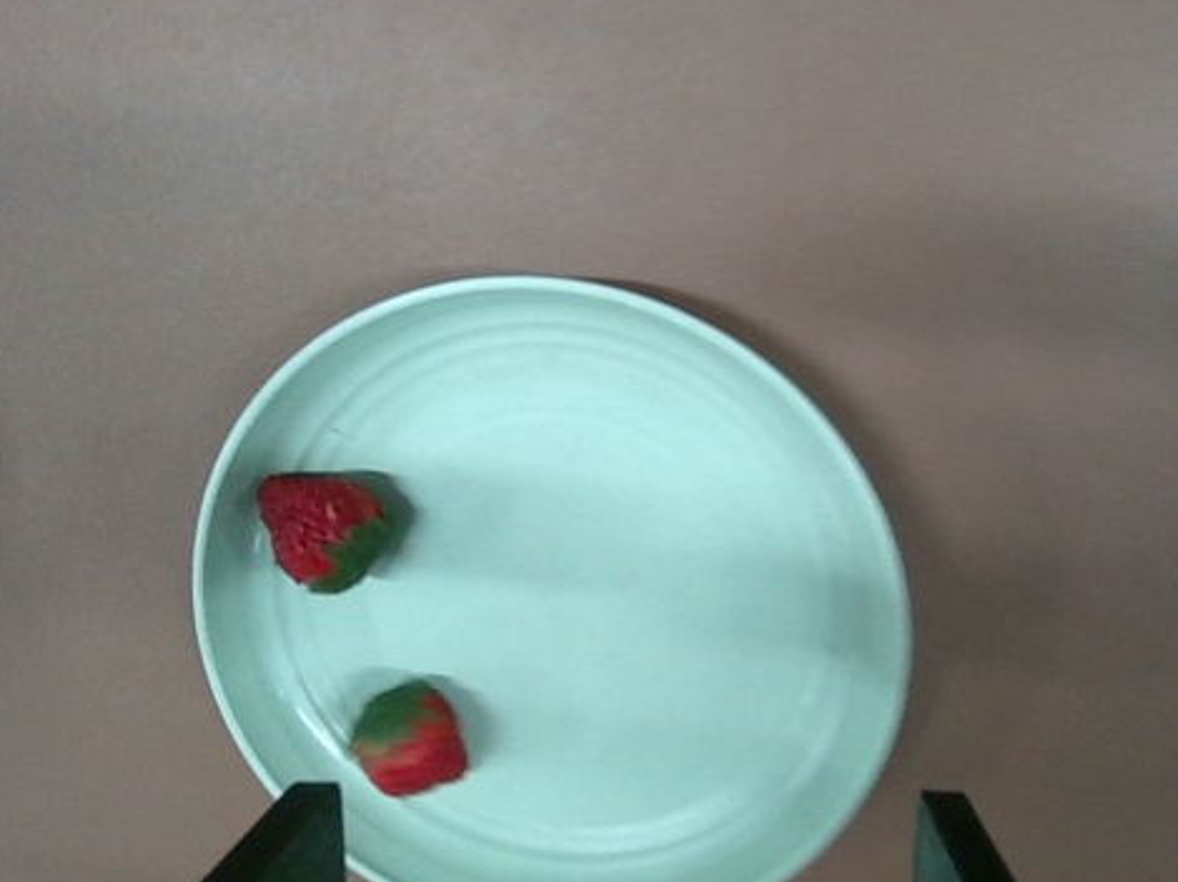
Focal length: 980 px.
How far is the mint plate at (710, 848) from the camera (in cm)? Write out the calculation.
Physical size ≈ 19.7 cm
Opposite edges: (290, 361), (816, 855)
Apparent size = √((816 - 290)² + (855 - 361)²) = 722 px
Distance from the camera = focal length × physical size / apparent size = 980 × 19.7 / 722 = 26.7 cm
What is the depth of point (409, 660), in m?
0.294
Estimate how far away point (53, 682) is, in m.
0.314
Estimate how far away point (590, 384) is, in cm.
26.4
